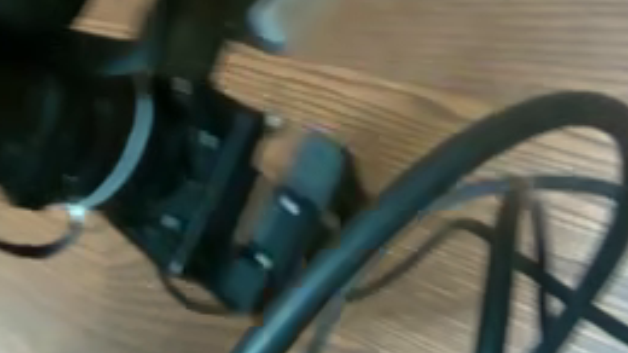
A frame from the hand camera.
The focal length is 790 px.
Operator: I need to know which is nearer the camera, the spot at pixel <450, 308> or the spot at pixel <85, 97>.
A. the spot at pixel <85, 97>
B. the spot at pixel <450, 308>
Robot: A. the spot at pixel <85, 97>
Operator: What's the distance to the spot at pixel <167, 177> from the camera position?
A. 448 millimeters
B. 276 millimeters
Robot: B. 276 millimeters
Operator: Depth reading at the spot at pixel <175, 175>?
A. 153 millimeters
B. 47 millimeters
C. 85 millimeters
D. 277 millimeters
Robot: D. 277 millimeters
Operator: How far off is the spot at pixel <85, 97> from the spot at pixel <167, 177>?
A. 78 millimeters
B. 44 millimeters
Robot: B. 44 millimeters
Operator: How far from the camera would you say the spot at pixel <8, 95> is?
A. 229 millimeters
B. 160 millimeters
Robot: A. 229 millimeters
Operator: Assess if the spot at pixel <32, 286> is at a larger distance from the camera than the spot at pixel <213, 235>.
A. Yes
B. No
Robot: A. Yes
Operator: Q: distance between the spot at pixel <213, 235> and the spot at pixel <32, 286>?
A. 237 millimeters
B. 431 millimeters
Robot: B. 431 millimeters
